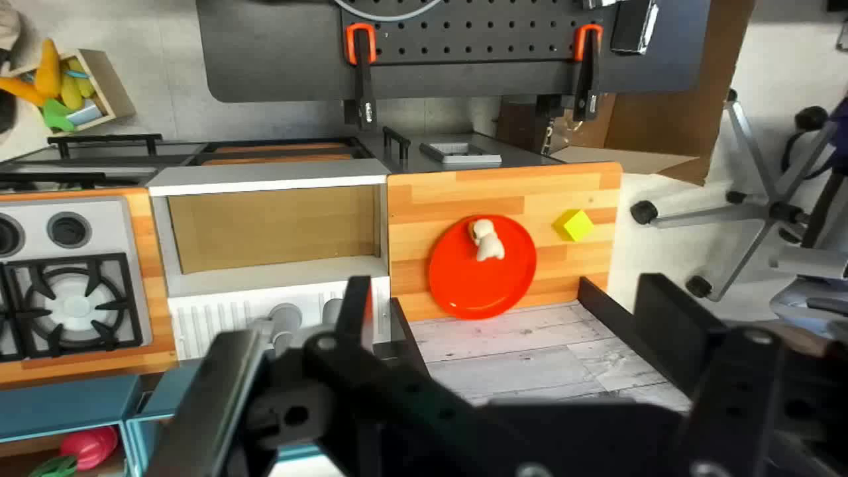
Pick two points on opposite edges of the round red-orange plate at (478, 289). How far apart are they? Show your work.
Actual size ≈ 17.8 cm
Edge pixels: (429, 267), (535, 267)
Size in the image = 535 - 429 = 106 px
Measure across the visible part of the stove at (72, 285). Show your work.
Actual size ≈ 22.0 cm
Edge pixels: (67, 200), (76, 353)
Size in the image = sqrt((76 - 67)^2 + (353 - 200)^2) = 153 px
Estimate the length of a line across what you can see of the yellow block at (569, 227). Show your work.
Actual size ≈ 5.7 cm
Edge pixels: (560, 236), (585, 214)
Size in the image = sqrt((585 - 560)^2 + (236 - 214)^2) = 33 px
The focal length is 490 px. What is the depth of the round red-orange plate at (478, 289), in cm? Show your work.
Distance = focal length * actual size / size in the image = 490 * 17.8 / 106 = 82.3 cm
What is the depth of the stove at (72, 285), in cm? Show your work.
Distance = focal length * actual size / size in the image = 490 * 22.0 / 153 = 70.5 cm
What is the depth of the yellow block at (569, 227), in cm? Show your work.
Distance = focal length * actual size / size in the image = 490 * 5.7 / 33 = 84.6 cm
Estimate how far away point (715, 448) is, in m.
0.075
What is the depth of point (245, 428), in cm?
8.9
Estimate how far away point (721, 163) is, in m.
1.517
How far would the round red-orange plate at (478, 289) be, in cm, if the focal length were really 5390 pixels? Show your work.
Distance = focal length * actual size / size in the image = 5390 * 17.8 / 106 = 905.1 cm
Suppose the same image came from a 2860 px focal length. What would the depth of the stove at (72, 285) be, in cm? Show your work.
Distance = focal length * actual size / size in the image = 2860 * 22.0 / 153 = 411.2 cm
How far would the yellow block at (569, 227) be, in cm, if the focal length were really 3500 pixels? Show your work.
Distance = focal length * actual size / size in the image = 3500 * 5.7 / 33 = 604.5 cm
